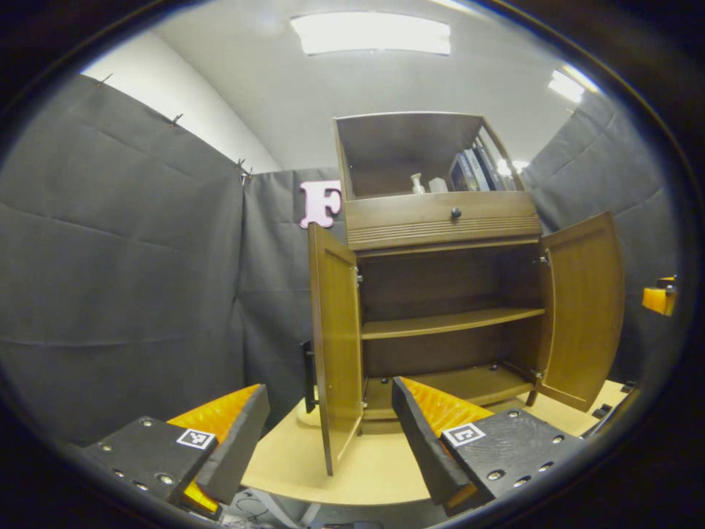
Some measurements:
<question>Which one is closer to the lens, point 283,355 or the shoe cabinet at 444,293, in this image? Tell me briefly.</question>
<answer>That's the shoe cabinet at 444,293.</answer>
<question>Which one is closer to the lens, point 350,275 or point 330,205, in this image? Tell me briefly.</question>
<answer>That's point 350,275.</answer>
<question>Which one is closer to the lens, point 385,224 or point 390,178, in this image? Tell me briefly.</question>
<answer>That's point 385,224.</answer>
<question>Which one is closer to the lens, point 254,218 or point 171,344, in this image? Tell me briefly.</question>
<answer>That's point 171,344.</answer>
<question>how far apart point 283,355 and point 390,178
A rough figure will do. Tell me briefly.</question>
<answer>Around 110 centimetres, point to point.</answer>
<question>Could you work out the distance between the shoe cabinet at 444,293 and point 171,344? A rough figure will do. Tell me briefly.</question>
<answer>Around 106 centimetres, point to point.</answer>
